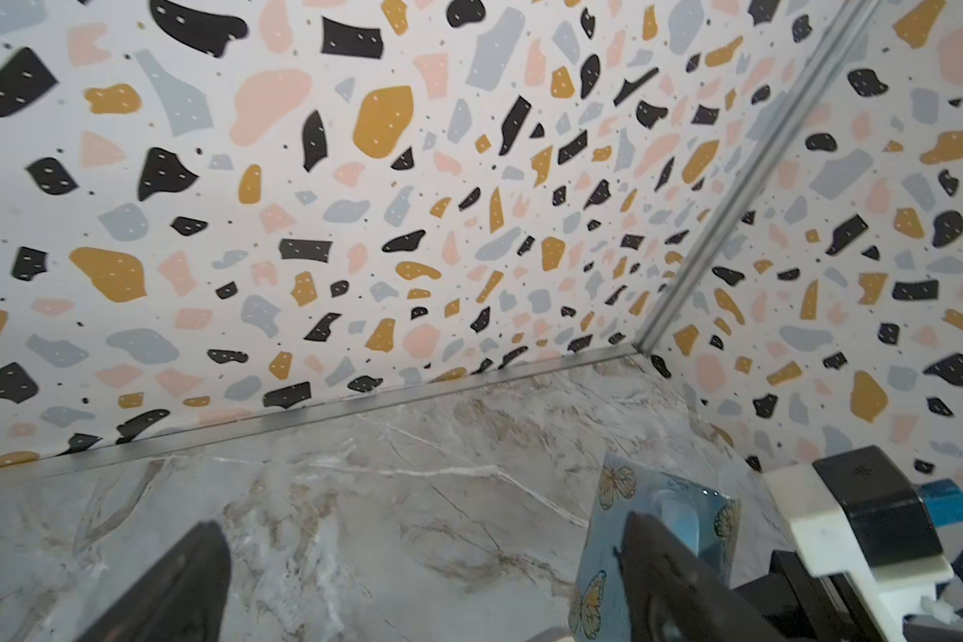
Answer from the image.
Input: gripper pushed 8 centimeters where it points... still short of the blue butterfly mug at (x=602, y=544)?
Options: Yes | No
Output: Yes
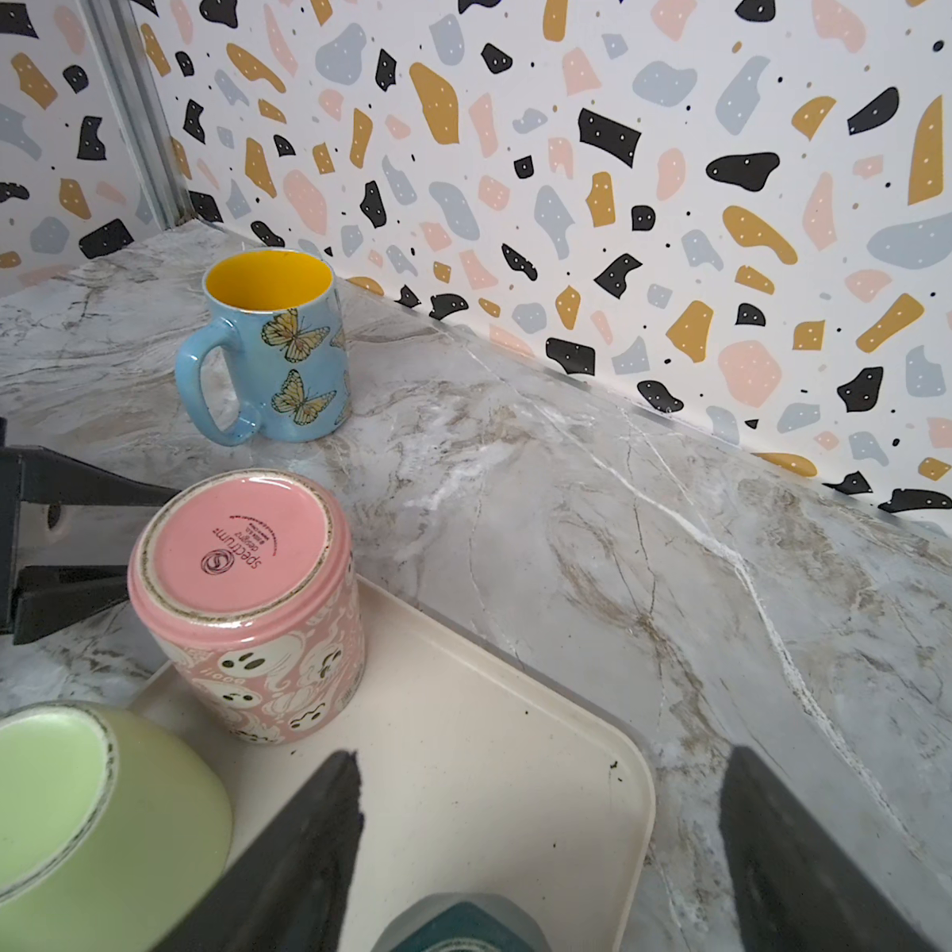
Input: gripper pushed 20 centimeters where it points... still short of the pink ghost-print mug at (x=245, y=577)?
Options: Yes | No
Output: No
